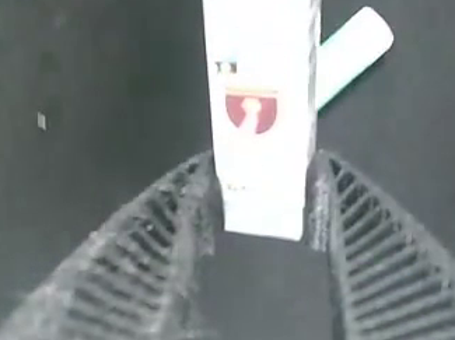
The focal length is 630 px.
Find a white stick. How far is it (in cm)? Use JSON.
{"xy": [350, 53], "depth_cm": 28.3}
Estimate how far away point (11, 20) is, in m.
0.273
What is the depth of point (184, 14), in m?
0.281
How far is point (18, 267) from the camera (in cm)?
27.2
